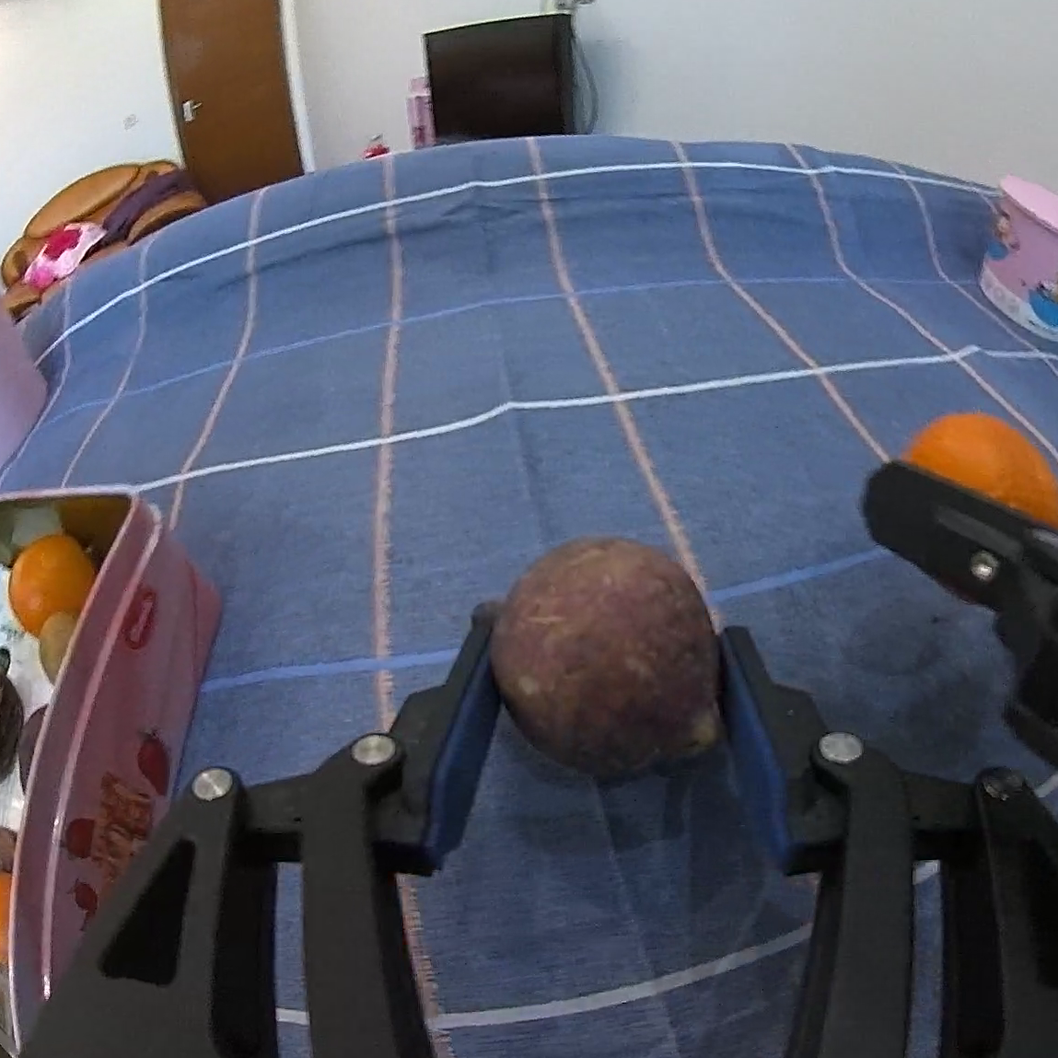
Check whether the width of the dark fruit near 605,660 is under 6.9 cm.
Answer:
Yes
